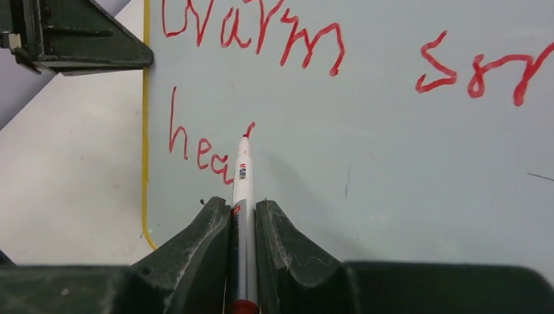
Which of the spot at pixel (19, 80) and the spot at pixel (342, 56) is at the front, depth-wise?
the spot at pixel (342, 56)
So how far away from us is the spot at pixel (383, 143) in this picture? Write numbers in words.
twenty centimetres
Guess how far the spot at pixel (505, 185) is from the lens. Write numbers in words.
eighteen centimetres
How far from the camera would you say the spot at pixel (545, 55) is? Write numbers in words.
sixteen centimetres
What is the Euclidean distance between the spot at pixel (342, 56) and the spot at pixel (358, 62)? Write numbers in words.
one centimetre
